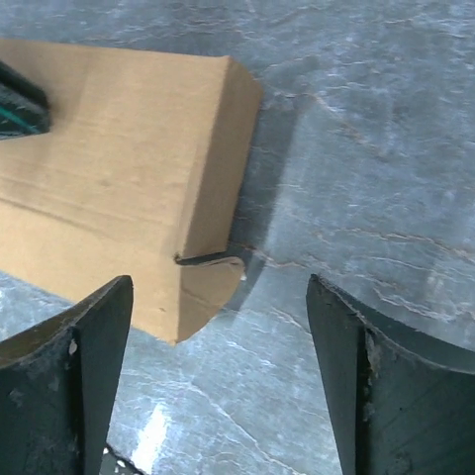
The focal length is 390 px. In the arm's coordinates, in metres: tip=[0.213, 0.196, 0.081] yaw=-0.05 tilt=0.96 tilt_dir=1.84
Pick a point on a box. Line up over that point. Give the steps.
Box: pixel (128, 190)
Where the gripper would land: (270, 271)
Error right in the image ≈ -0.054 m
Error up in the image ≈ 0.042 m
Image right, in the arm's axes = (cos(yaw), sin(yaw)) = (cos(-0.05), sin(-0.05)) = (0.999, -0.050)
Image up, in the arm's axes = (-sin(yaw), cos(yaw)) = (0.050, 0.999)
Move = error right × image right + error up × image up = -0.054 × (0.999, -0.050) + 0.042 × (0.050, 0.999) = (-0.052, 0.045) m
New position = tip + move = (0.213, 0.196) + (-0.052, 0.045) = (0.161, 0.241) m
Distance to move = √((-0.052)² + 0.045²) = 0.069 m
Lined up already (within 0.02 m)? 0.069 ≥ 0.02, so no
